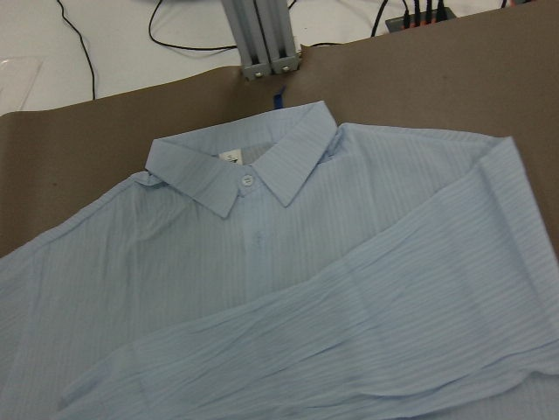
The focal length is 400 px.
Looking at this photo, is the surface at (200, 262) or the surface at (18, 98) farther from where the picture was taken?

The surface at (18, 98).

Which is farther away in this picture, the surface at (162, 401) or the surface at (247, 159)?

The surface at (247, 159).

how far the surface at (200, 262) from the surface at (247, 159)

4.8 inches.

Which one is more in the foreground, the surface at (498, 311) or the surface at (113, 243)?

The surface at (498, 311).

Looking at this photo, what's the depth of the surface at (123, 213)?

17.7 inches.

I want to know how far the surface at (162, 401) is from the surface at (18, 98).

23.9 inches.

